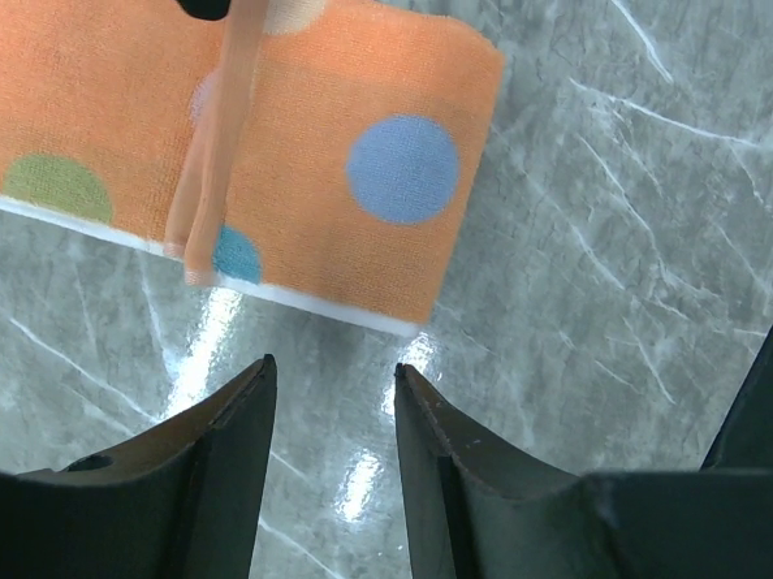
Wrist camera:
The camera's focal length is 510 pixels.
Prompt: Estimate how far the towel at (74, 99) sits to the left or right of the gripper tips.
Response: That's 11.0 centimeters to the left.

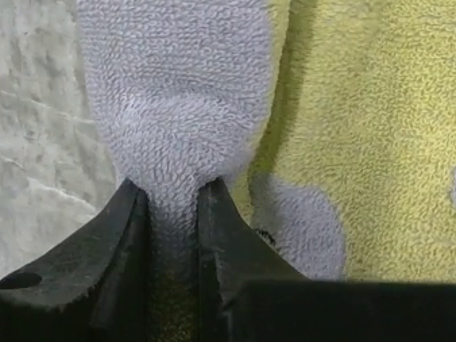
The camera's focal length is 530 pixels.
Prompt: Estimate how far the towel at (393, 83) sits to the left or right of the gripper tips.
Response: That's 5.7 centimeters to the right.

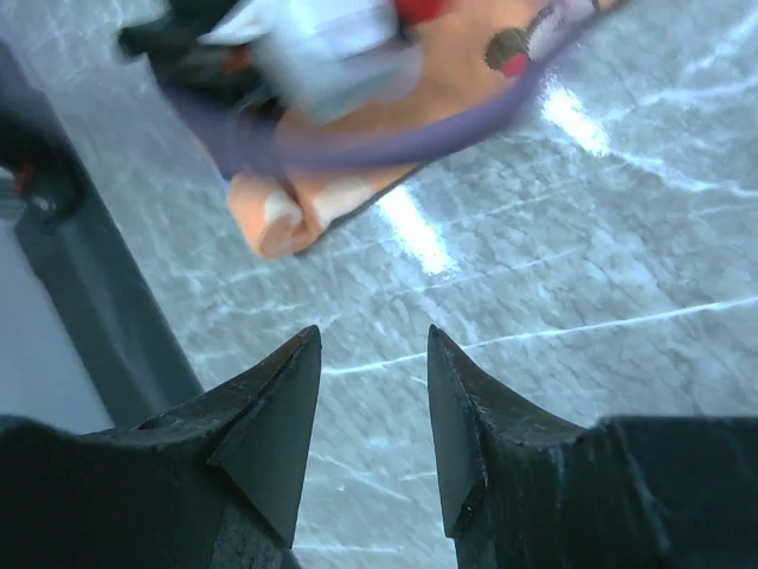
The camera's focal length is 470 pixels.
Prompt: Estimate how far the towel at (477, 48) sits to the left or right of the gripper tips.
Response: That's 5.3 centimeters to the right.

